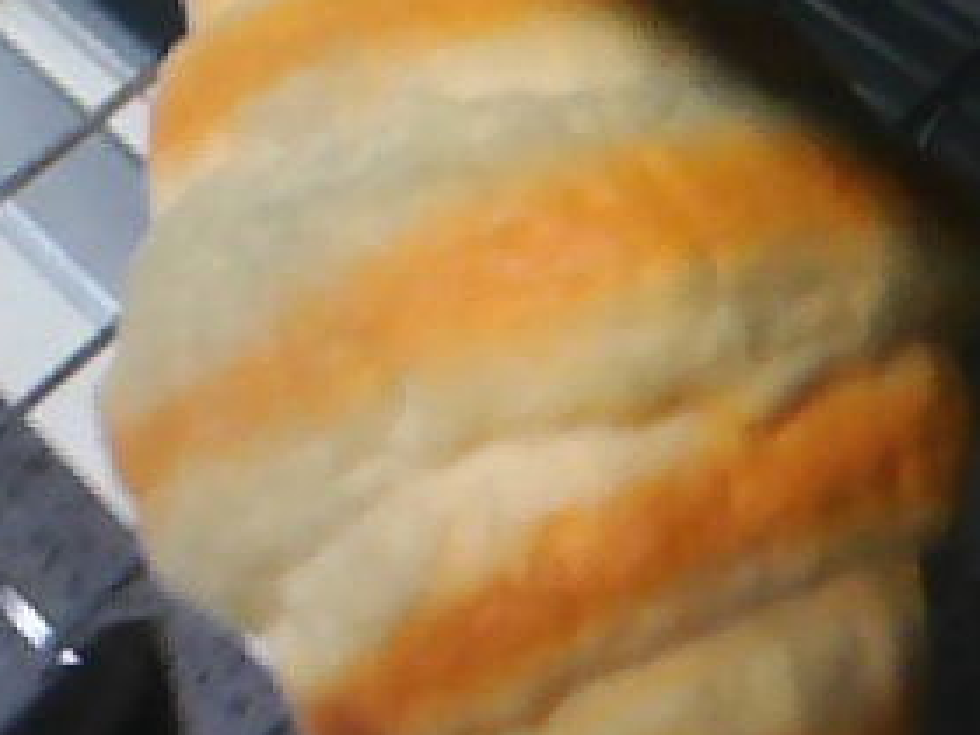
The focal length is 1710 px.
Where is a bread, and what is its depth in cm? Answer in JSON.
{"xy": [537, 404], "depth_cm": 14.4}
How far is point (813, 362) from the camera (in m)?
0.143
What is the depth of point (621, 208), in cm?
14.1
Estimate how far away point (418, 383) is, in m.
0.143
